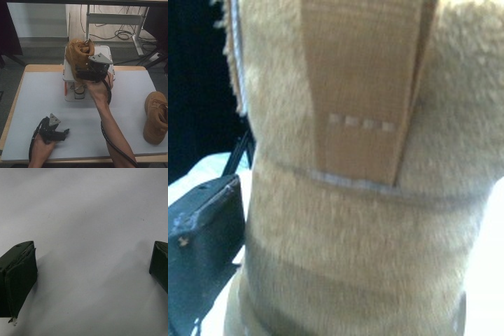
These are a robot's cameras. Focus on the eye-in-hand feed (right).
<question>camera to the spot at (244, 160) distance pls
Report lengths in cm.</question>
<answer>139.6</answer>
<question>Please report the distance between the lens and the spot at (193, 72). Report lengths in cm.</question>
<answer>122.9</answer>
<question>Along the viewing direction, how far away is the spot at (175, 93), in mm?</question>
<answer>1192</answer>
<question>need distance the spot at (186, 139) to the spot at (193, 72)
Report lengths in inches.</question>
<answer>10.6</answer>
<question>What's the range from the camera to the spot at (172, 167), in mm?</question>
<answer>1272</answer>
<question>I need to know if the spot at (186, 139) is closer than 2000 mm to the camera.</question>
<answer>yes</answer>
